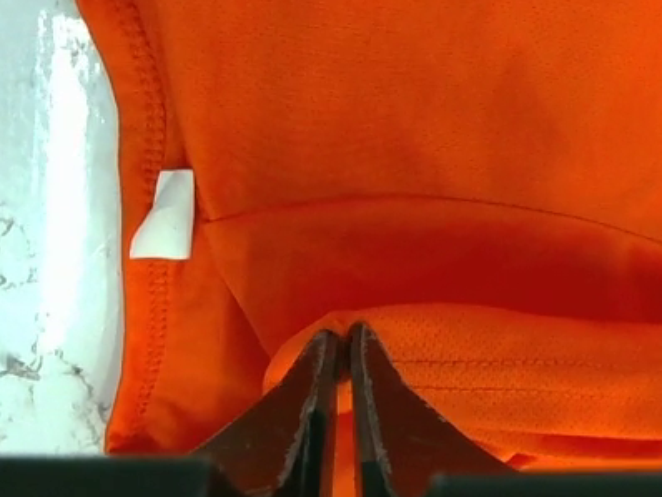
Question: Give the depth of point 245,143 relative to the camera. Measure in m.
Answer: 0.178

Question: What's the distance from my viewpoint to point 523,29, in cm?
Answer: 17.9

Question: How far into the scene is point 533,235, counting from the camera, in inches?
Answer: 7.9

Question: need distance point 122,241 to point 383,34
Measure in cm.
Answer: 9.4

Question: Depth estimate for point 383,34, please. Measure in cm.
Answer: 17.4

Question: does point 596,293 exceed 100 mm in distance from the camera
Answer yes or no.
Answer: yes

